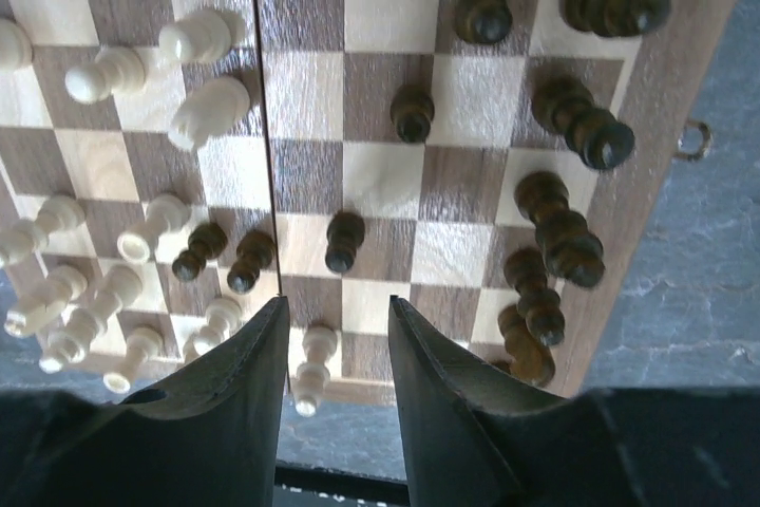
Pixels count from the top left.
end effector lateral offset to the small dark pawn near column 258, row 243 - Left 1.3 in.
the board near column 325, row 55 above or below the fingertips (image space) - Above.
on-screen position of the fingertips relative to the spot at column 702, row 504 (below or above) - Above.
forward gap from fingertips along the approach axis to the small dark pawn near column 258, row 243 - 1.7 in.
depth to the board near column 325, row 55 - 6.0 in.
